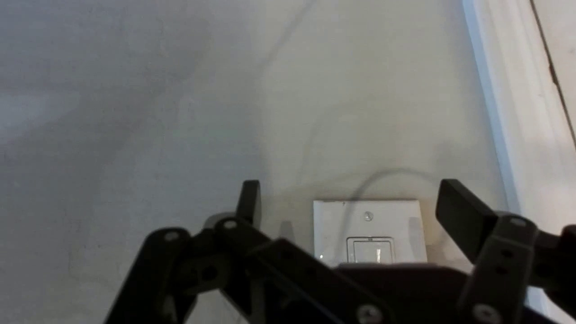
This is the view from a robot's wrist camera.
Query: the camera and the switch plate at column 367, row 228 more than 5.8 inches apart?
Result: yes
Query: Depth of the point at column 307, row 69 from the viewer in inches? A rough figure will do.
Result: 11
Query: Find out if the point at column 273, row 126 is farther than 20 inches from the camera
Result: no
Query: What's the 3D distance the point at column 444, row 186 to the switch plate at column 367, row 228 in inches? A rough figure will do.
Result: 4
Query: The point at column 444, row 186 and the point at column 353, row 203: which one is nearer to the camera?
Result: point at column 444, row 186
